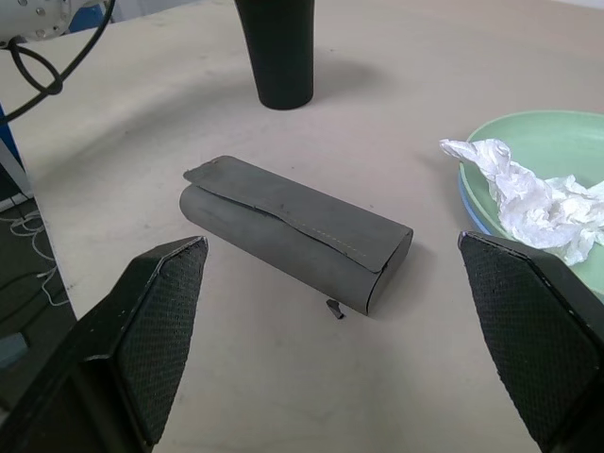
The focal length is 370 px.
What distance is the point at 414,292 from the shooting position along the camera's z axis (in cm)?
22.7

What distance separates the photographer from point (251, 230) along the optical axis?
240 mm

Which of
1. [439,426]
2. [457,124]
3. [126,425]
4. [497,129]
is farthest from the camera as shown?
[457,124]

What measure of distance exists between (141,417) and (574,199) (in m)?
0.271

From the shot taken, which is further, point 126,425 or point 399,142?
point 399,142

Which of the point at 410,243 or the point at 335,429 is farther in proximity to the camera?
the point at 410,243

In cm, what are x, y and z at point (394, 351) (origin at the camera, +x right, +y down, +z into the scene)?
(5.3, 6.8, 20.0)

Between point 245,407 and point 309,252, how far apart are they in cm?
8.9

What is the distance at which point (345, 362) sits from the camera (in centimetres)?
19.8

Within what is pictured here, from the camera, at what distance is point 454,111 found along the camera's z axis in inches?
14.63

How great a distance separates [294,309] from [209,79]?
351 millimetres

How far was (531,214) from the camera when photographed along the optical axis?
212 mm

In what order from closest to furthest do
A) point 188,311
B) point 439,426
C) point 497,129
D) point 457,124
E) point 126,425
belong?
point 126,425, point 188,311, point 439,426, point 497,129, point 457,124

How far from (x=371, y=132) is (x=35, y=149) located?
341mm

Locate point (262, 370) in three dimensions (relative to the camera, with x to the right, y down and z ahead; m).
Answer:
(-0.018, 0.077, 0.198)

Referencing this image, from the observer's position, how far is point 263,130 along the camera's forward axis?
14.62 inches

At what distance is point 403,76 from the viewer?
43.4 centimetres

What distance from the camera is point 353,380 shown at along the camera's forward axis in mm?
191

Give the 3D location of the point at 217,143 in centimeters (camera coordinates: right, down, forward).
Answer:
(-7.7, -8.0, 35.9)

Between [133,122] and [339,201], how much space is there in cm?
27.6

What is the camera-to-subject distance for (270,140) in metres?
0.358

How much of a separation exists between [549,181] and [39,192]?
0.410 metres

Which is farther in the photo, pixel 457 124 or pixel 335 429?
pixel 457 124
